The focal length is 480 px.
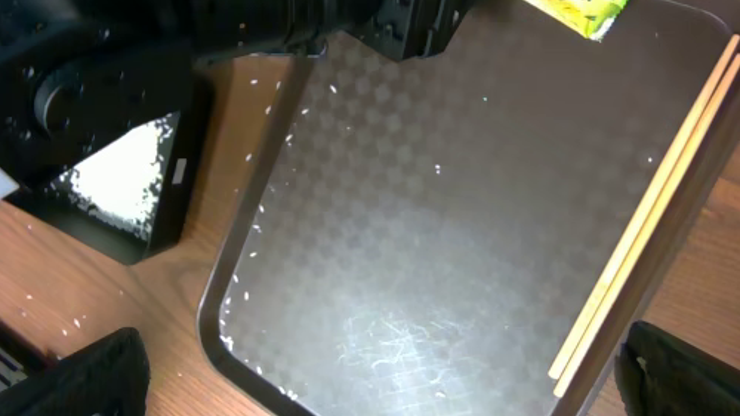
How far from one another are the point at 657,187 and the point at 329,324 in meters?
0.258

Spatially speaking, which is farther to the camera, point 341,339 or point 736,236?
point 341,339

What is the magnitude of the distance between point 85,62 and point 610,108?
29.3 cm

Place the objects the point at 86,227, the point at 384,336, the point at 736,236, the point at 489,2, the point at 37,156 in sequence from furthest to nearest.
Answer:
the point at 86,227, the point at 384,336, the point at 489,2, the point at 736,236, the point at 37,156

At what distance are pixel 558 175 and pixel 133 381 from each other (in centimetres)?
29.1

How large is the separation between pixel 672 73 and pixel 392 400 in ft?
0.985

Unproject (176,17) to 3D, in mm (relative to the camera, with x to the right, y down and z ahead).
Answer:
(-76, -75, 186)

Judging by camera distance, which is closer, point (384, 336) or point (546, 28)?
point (546, 28)

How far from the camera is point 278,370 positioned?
41.4 centimetres

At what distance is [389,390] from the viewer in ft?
1.233

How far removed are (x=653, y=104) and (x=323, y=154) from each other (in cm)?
23.6

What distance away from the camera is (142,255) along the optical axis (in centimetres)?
42.1

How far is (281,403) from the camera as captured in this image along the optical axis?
0.411 metres

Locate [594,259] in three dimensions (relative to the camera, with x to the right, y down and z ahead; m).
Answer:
(0.148, 0.034, 0.315)

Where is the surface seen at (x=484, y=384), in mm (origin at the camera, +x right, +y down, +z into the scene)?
(82, 126, 347)

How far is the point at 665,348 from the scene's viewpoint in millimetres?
79

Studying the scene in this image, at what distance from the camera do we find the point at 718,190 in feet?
0.949

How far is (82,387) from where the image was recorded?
78 mm

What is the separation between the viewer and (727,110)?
28.3 cm

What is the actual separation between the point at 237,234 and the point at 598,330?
291 mm

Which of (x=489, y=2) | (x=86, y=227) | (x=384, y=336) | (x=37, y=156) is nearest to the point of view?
(x=37, y=156)

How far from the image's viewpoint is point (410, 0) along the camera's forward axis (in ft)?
0.786

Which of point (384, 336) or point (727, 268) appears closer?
point (727, 268)
